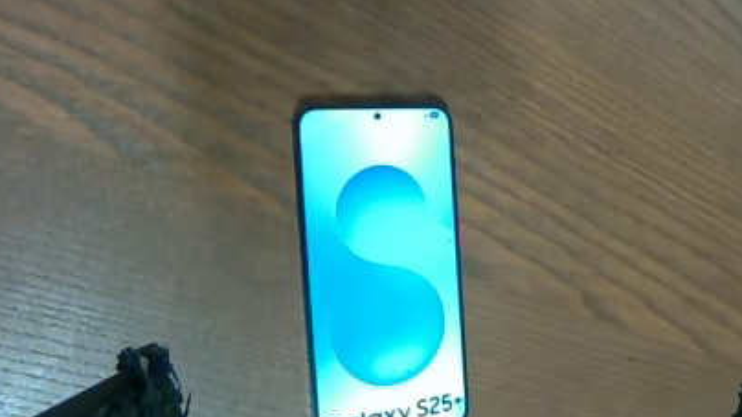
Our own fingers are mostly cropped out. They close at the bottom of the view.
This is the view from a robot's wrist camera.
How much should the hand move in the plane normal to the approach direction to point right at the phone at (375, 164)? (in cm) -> It's 3.7 centimeters to the left and 3.5 centimeters down in the gripper's frame.
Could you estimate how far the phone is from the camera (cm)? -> That's 27.3 centimeters.
